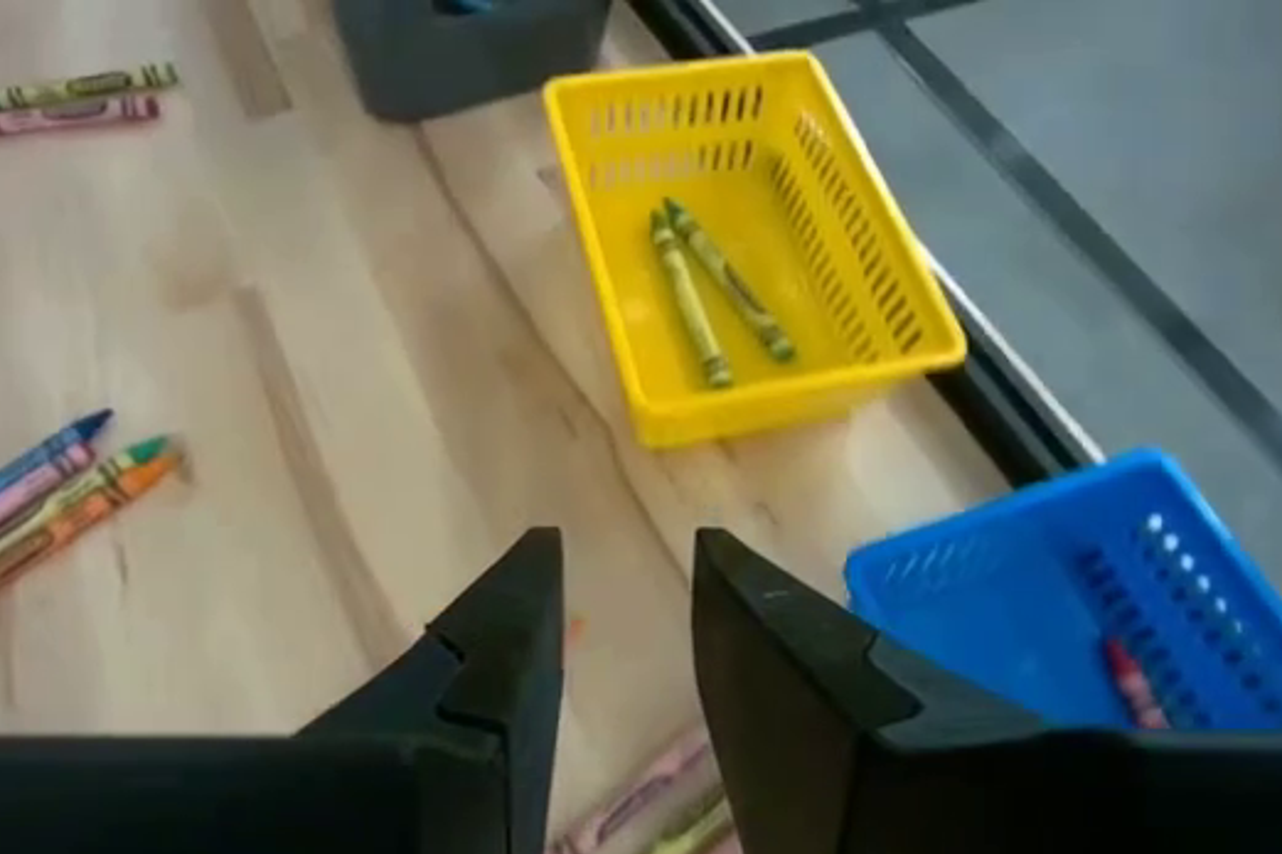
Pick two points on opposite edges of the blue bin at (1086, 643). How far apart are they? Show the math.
Actual span ≈ 12.0 cm
Edge pixels: (847, 588), (1270, 588)
Span in the image = 1270 - 847 = 423 px
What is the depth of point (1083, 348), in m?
1.336
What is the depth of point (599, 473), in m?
0.297
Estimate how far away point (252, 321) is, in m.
0.323
